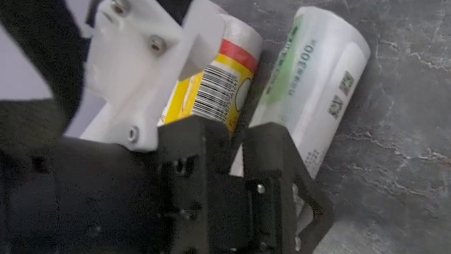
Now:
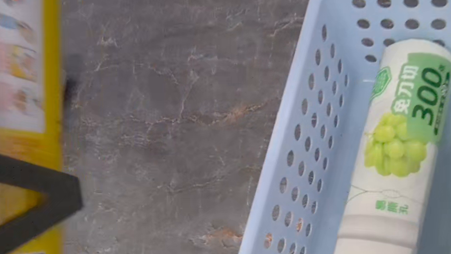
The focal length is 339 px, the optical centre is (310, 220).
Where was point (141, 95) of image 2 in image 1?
[389, 100]
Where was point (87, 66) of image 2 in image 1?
hidden
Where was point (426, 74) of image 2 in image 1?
out of view
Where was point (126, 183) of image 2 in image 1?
[354, 249]
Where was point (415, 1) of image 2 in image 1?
out of view
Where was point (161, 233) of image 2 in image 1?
out of view
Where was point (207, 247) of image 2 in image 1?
out of view
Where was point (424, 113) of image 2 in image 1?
out of view
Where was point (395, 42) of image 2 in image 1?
out of view
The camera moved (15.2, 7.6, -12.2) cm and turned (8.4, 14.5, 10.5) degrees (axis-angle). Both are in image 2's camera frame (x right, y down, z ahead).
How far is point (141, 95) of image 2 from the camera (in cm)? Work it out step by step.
In image 1: (389, 100)
Lens distortion: small, but non-square pixels can throw off triangulation
Estimated depth ≈ 33.5 cm
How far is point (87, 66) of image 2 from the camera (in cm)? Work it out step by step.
In image 1: hidden, so can't triangulate
Estimated depth ≈ 37.3 cm
